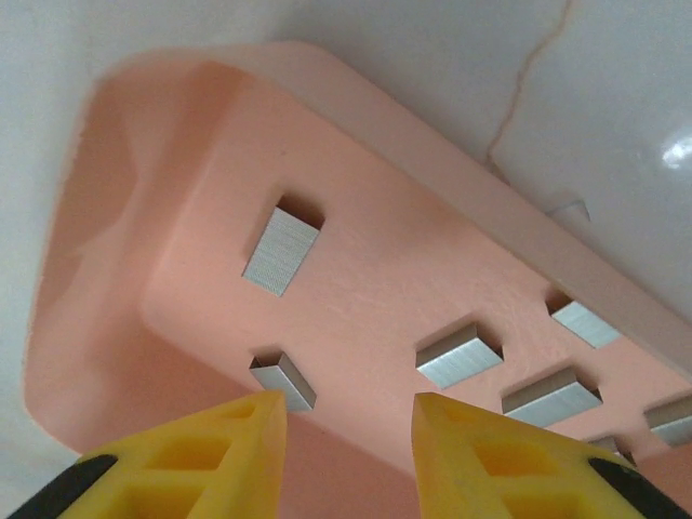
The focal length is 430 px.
In camera coordinates, pixel (x=532, y=135) has a depth of 8.9 centimeters.
The camera is separated from pixel (x=527, y=267) by 10.5 centimeters.
The z-distance from the camera to pixel (x=85, y=83) is 10.1 centimeters.
Measured from the camera, the closer of pixel (x=639, y=372) and pixel (x=558, y=248) is pixel (x=558, y=248).
The camera depth at pixel (x=186, y=37) is 9.1 centimeters.
The z-distance from the camera to pixel (x=482, y=161) is 9.4 centimeters.
Measured in 3D, the distance from pixel (x=558, y=248) to pixel (x=85, y=83) is 11.6 centimeters.
